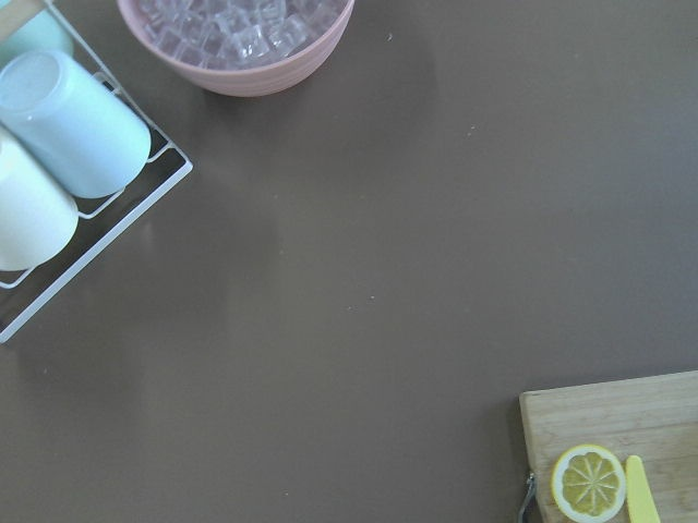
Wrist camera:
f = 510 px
Prompt: Work out how far the spot at pixel (x=401, y=140) is from the camera's viewpoint.
Response: 47.5 cm

Prompt: How far does the spot at pixel (x=614, y=366) sit from the spot at pixel (x=401, y=140)?
Response: 27.3 cm

Prompt: What's the 3D distance the spot at pixel (x=201, y=423) to the spot at pixel (x=297, y=354)?
Response: 9.7 cm

Prompt: How far is the spot at pixel (x=534, y=236) from me, looking through this camera?
Response: 45.5 cm

Prompt: What's the distance to the spot at pixel (x=350, y=455) from the camera position?
Response: 41.8 cm

Prompt: Quick sanity check: the spot at pixel (x=614, y=366) more than 20 cm out from the camera? (yes/no)
Response: yes

Prompt: the depth at the spot at pixel (x=297, y=354)?
Response: 43.5 cm

